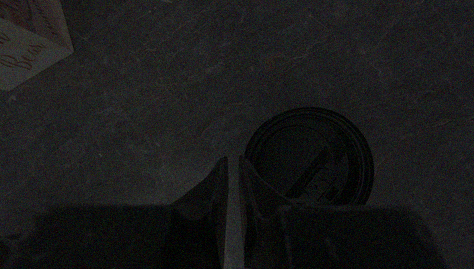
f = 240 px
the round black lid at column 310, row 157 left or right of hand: right
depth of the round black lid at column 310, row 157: 20 centimetres
